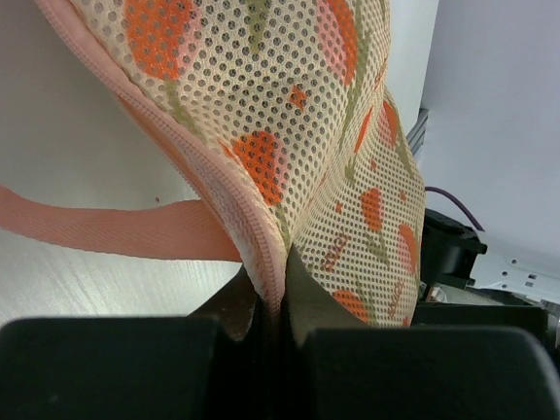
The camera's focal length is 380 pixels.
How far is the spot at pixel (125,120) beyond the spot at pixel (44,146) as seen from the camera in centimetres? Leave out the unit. 2.6
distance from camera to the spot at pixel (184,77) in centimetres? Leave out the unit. 9.6
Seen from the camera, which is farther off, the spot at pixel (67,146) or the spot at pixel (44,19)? spot at pixel (67,146)
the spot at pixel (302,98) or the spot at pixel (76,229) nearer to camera spot at pixel (302,98)
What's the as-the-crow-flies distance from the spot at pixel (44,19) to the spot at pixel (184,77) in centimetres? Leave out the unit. 6.5
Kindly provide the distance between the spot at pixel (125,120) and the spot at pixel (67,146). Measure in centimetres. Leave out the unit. 2.8
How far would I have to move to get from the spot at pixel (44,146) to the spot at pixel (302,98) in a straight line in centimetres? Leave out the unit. 9.4
